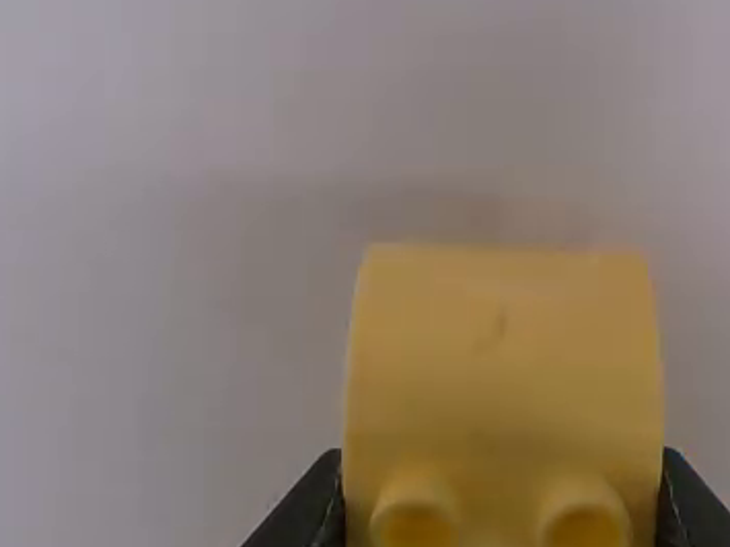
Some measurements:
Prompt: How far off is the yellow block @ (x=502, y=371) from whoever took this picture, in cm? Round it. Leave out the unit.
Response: 8

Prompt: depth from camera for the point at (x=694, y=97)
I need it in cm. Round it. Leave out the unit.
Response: 10

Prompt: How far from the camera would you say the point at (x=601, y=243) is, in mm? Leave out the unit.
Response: 109

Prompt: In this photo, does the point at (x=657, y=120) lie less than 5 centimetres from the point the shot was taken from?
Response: no

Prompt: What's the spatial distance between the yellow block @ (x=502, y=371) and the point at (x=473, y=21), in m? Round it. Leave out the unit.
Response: 0.05

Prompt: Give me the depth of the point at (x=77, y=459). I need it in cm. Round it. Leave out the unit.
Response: 13

